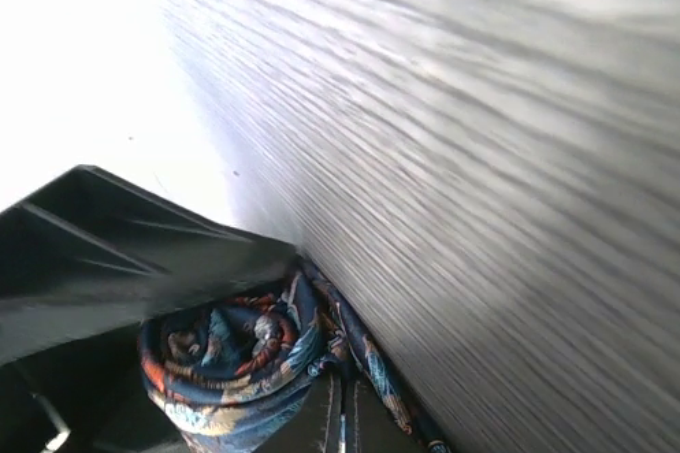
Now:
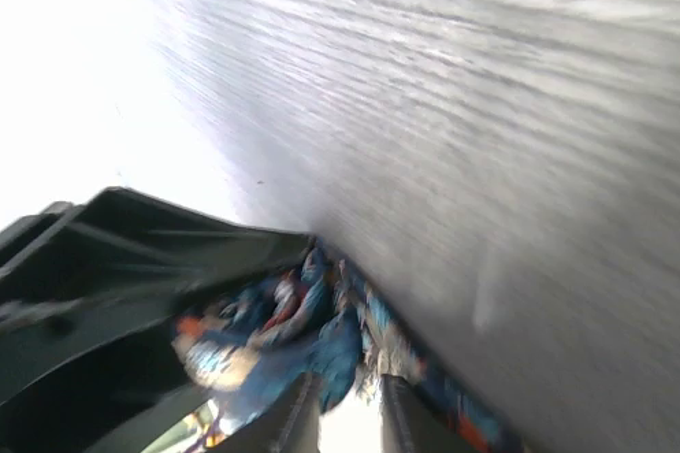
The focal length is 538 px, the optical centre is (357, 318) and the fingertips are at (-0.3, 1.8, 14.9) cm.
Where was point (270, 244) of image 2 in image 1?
[245, 248]
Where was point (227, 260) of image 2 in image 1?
[192, 265]
